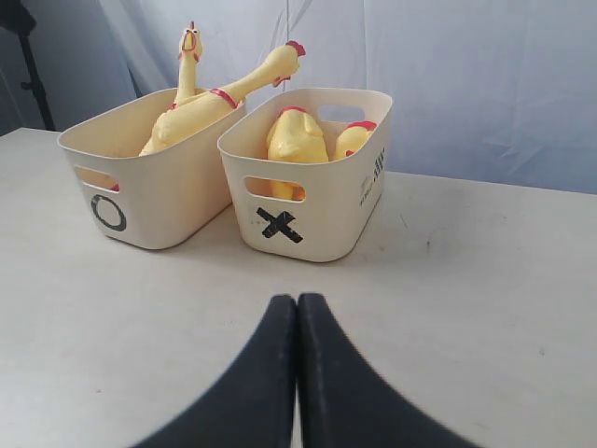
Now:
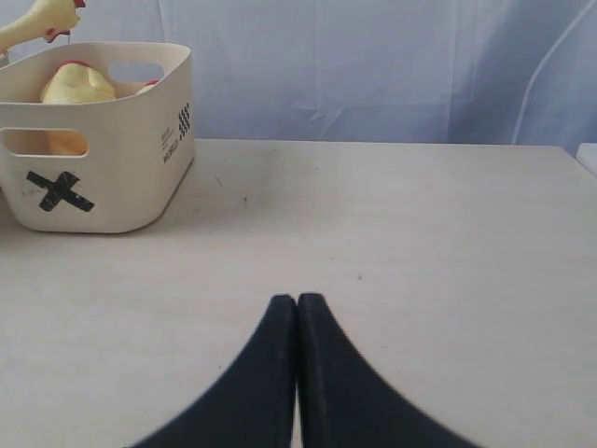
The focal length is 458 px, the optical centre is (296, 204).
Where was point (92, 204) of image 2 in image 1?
[301, 238]
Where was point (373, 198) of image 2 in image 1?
[565, 261]
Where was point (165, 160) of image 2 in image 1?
[361, 203]
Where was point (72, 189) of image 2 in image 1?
[288, 224]
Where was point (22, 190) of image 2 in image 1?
[251, 220]
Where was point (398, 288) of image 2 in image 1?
[582, 371]
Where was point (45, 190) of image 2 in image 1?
[268, 223]
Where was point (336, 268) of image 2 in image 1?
[516, 335]
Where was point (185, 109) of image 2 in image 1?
[381, 154]
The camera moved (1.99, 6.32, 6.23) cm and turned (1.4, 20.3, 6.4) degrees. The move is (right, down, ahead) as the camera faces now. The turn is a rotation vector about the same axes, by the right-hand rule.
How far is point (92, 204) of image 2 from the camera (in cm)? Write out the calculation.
In image 1: (301, 238)
Lens distortion: small
With the camera's turn undone = (301, 238) rotated by (-1.4, -20.3, -6.4) degrees = (137, 260)
Disparity in y = 260 - 204 = 56 px
Pixels from centre = 260 - 204 = 56 px
Depth = (focal length * move down - pixels from centre * move ahead) / disparity = (458 * 6.32 - 56 * 6.23) / 56 = (2894.56 - 348.88) / 56 = 2545.68 / 56 = 45.5 cm
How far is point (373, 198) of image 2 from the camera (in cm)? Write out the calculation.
In image 1: (565, 261)
Lens distortion: small
With the camera's turn undone = (565, 261) rotated by (-1.4, -20.3, -6.4) degrees = (383, 246)
Disparity in y = 246 - 198 = 48 px
Pixels from centre = 246 - 204 = 42 px
Depth = (focal length * move down - pixels from centre * move ahead) / disparity = (458 * 6.32 - 42 * 6.23) / 48 = (2894.56 - 261.66) / 48 = 2632.9 / 48 = 54.9 cm
